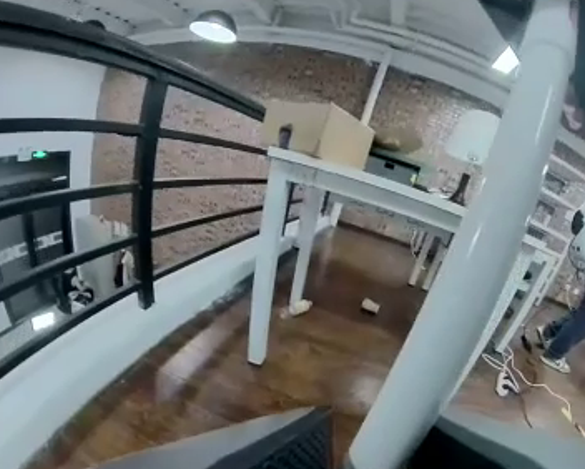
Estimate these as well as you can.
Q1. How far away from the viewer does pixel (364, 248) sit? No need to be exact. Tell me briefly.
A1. 9 feet from the camera.

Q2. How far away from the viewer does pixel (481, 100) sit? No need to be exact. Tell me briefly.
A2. 9 feet from the camera.

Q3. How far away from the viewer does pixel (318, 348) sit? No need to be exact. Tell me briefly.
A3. 3 feet from the camera.

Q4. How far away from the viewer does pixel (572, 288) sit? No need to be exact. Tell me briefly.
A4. 8 feet from the camera.

